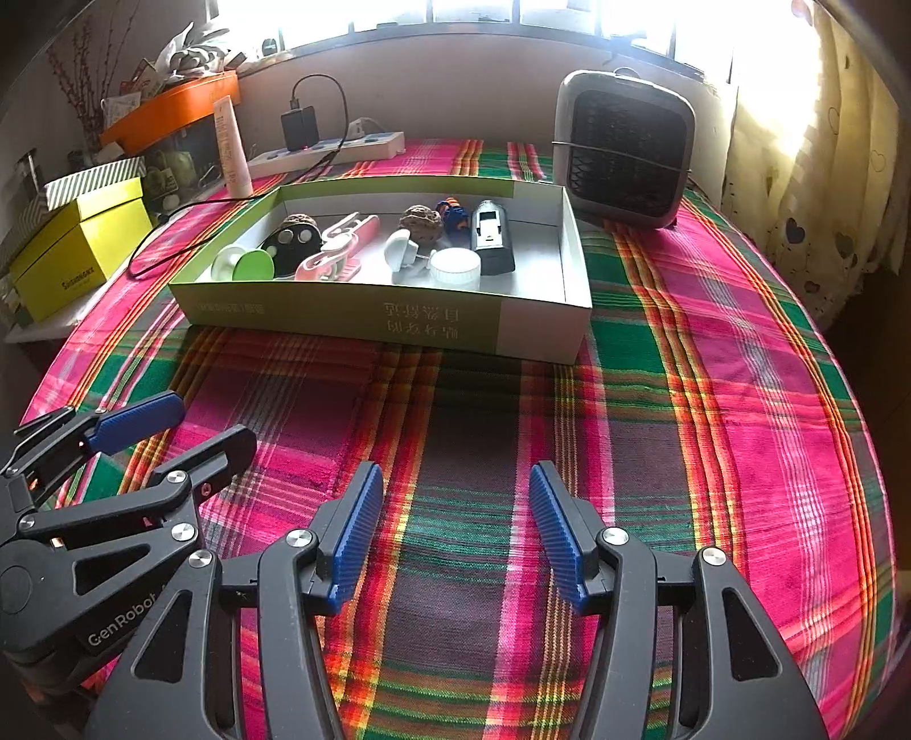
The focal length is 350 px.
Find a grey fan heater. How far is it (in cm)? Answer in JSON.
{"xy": [627, 154], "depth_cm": 20.6}
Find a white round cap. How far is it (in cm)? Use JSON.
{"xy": [456, 265], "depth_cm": 17.7}
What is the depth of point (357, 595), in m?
0.10
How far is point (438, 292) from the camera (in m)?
0.14
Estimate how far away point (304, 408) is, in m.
0.15
